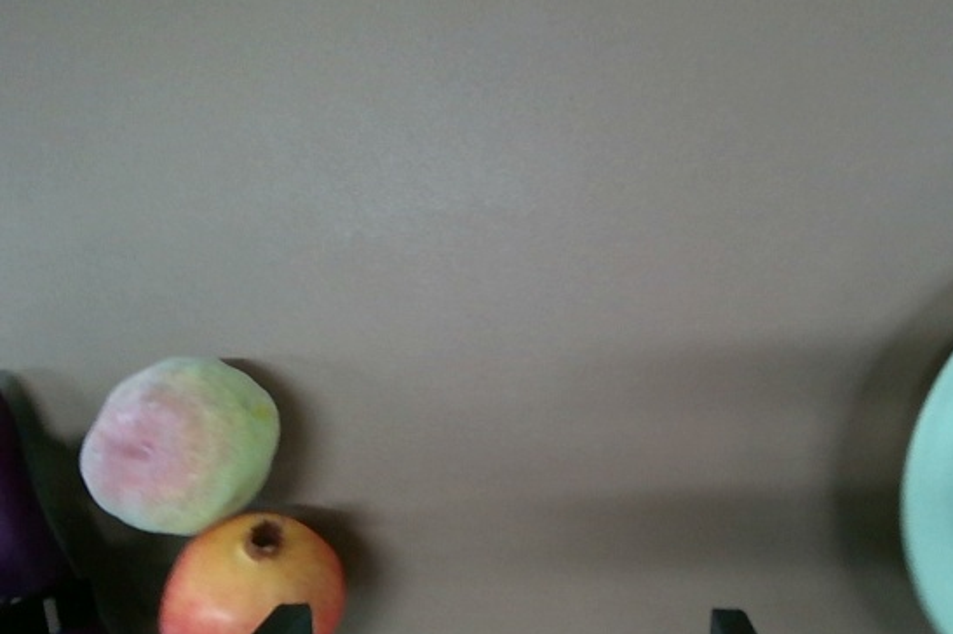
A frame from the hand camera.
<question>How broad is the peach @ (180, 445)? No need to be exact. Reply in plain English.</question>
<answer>Edge to edge, the peach @ (180, 445) spans 73 mm.</answer>
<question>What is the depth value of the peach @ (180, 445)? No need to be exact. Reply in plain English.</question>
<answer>By my estimate, the peach @ (180, 445) is 279 mm from the camera.</answer>
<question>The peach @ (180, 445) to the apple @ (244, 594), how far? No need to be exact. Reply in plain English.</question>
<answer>The Euclidean distance from the peach @ (180, 445) to the apple @ (244, 594) measures 68 mm.</answer>
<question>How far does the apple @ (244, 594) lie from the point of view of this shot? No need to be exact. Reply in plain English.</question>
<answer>Looking through the camera, the apple @ (244, 594) is about 279 mm away.</answer>
